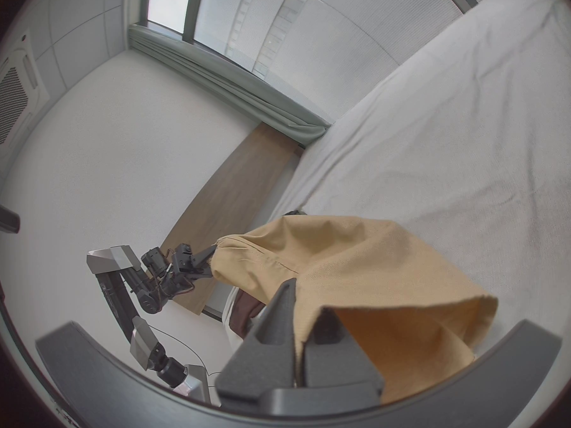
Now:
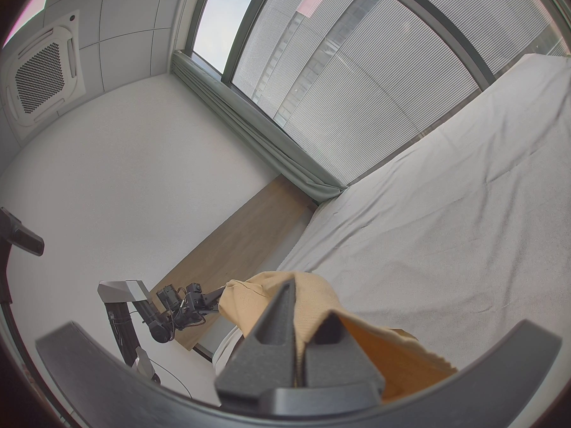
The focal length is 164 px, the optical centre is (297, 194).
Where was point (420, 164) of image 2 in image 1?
[405, 82]
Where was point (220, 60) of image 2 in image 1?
[177, 21]
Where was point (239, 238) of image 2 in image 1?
[227, 192]
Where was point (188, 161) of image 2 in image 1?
[162, 127]
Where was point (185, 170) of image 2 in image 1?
[161, 137]
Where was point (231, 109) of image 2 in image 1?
[198, 65]
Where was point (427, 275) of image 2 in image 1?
[425, 176]
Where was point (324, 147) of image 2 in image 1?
[303, 86]
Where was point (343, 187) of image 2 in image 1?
[327, 125]
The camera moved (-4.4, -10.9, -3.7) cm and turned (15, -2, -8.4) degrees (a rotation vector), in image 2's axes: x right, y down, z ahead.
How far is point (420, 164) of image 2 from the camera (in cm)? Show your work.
In image 1: (405, 82)
Lens distortion: too large to triangulate
Depth ≈ 63.9 cm
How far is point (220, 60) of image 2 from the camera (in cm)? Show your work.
In image 1: (177, 21)
Lens distortion: too large to triangulate
Depth ≈ 139.1 cm
